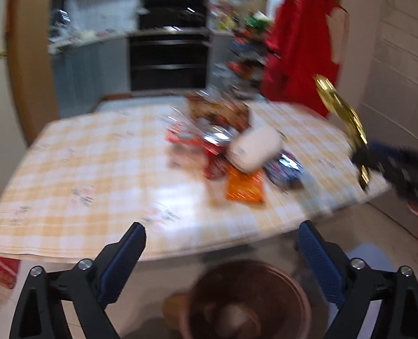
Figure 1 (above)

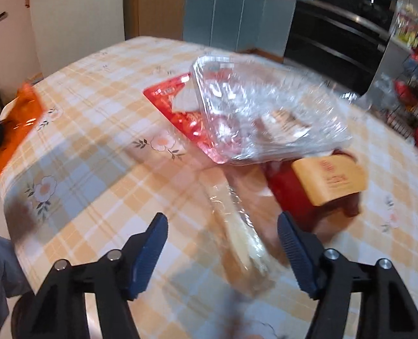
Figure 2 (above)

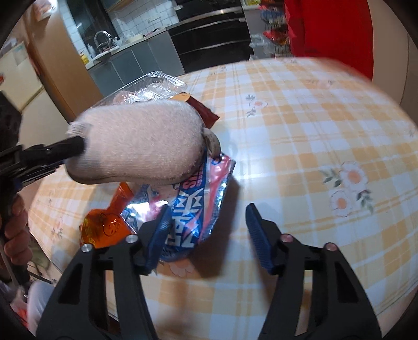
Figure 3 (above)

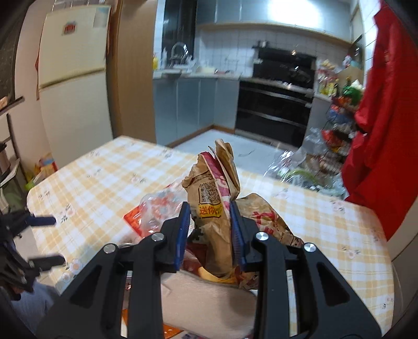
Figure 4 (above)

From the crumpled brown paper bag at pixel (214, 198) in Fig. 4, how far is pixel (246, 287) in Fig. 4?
approximately 0.102 m
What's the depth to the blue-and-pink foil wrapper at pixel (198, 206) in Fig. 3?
approximately 0.117 m
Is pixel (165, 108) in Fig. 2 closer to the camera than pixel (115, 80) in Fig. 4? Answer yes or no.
yes
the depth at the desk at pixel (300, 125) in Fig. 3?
approximately 0.181 m
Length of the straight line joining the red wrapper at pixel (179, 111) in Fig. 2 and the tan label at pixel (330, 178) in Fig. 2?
approximately 0.158 m
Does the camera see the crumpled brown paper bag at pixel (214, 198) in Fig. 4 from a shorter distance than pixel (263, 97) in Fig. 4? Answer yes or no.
yes
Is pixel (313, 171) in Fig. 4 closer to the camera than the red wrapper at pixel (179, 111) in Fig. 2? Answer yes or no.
no
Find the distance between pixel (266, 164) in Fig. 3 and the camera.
approximately 0.161 m
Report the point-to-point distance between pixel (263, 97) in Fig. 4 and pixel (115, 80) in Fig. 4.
approximately 1.543 m
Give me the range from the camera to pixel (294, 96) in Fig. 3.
approximately 0.225 m
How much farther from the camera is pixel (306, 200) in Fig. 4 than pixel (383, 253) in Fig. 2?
0.254 m
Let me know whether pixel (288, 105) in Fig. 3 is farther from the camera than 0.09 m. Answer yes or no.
yes
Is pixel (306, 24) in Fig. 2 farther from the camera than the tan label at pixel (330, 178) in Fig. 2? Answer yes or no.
yes
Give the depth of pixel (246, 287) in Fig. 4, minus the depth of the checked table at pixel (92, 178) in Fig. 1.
-0.276 m
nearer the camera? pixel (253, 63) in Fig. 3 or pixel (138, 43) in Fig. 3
pixel (253, 63) in Fig. 3
